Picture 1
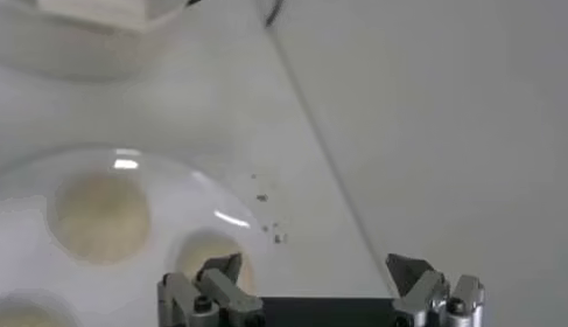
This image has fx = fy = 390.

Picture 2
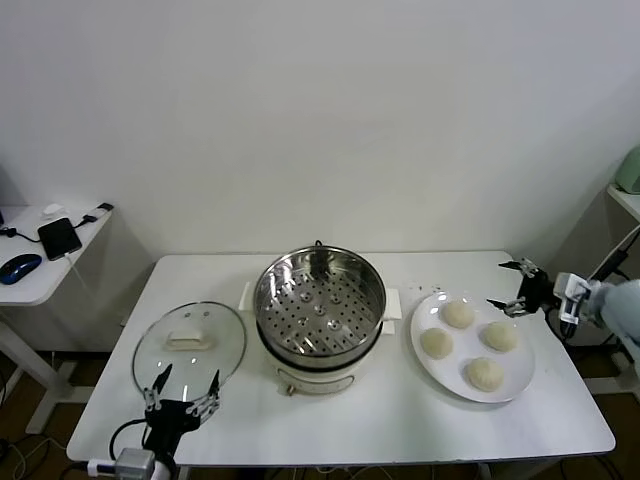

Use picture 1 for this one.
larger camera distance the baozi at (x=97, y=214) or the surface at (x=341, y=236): The surface at (x=341, y=236).
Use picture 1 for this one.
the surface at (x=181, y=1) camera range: 41.2 cm.
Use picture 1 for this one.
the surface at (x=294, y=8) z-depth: 61.3 cm.
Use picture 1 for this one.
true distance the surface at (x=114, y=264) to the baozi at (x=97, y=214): 4.8 cm.
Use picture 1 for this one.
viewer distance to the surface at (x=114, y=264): 34.8 cm.
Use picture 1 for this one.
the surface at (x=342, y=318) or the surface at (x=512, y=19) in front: The surface at (x=342, y=318).
